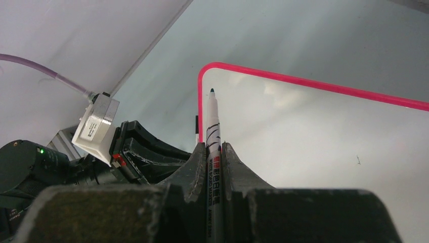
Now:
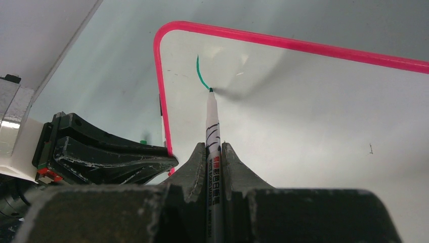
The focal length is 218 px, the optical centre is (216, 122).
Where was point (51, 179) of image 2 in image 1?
[119, 164]
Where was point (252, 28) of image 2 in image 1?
[276, 66]
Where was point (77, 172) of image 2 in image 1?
[135, 165]
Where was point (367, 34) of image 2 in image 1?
[377, 74]
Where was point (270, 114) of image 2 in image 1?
[279, 130]
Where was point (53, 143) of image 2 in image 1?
[123, 140]
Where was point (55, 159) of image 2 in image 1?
[124, 152]
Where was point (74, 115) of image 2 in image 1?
[136, 122]
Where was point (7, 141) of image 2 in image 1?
[102, 132]
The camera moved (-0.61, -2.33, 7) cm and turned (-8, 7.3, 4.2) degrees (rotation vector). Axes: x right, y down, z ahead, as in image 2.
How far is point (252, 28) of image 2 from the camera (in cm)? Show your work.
In image 1: (276, 66)
Lens distortion: small
Without the rotation = (276, 66) rotated by (8, -7.3, -4.2) degrees = (244, 31)
Shift in x = 244 - 252 = -8 px, too small to triangulate
Depth ≈ 39.1 cm
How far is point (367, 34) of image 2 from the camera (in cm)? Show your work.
In image 1: (377, 74)
Lens distortion: small
Without the rotation = (377, 74) rotated by (8, -7.3, -4.2) degrees = (339, 36)
Shift in x = 339 - 367 = -28 px
Pixels from centre = 339 - 216 = 123 px
Depth = (focal length × move right - pixels from centre × move ahead) / shift = (218 × (-0.61) - 123 × 7) / (-28) = (-132.98 - 861) / (-28) = -993.98 / (-28) = 35.5 cm
